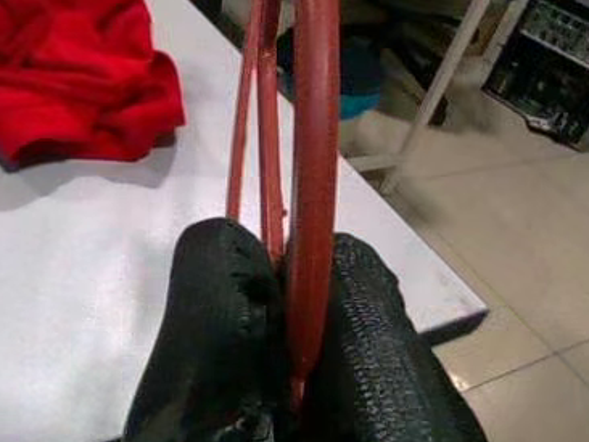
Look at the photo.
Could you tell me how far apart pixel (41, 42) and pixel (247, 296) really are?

24.5 cm.

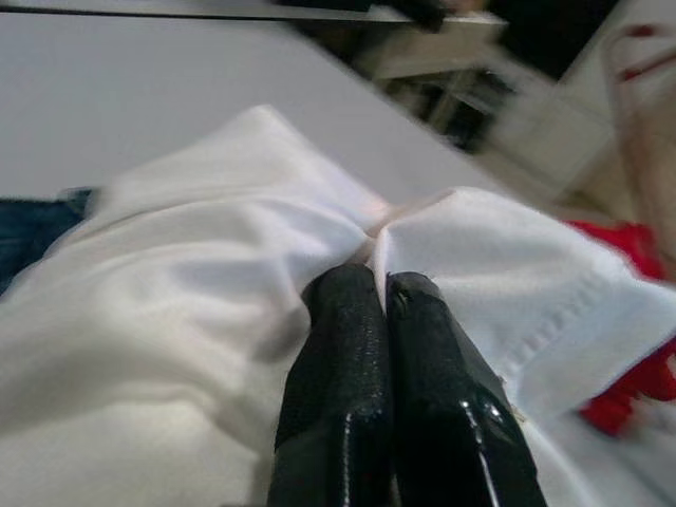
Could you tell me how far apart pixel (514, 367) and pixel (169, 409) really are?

8.0 cm.

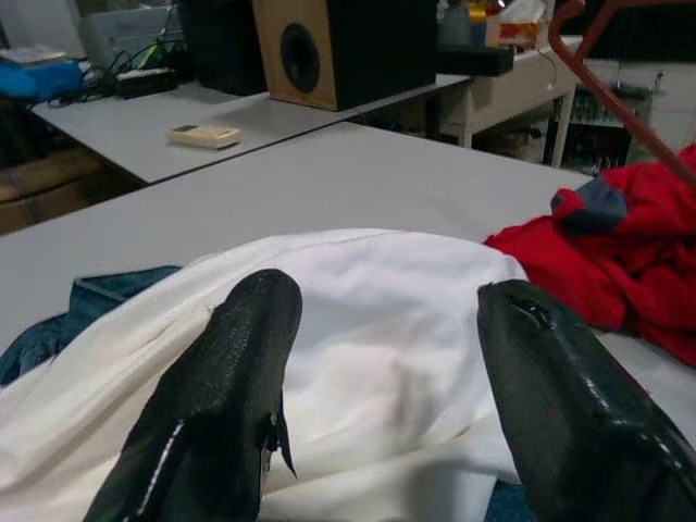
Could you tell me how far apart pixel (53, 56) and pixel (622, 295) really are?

129.9 cm.

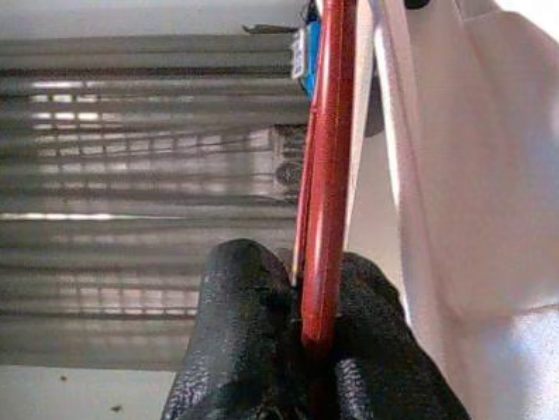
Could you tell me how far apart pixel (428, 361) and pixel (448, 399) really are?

0.5 cm.

